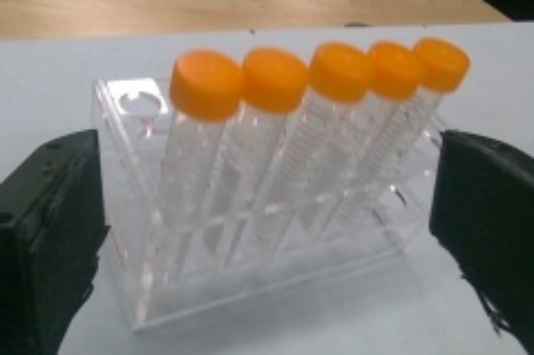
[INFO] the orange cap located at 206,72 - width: 19 millimetres.
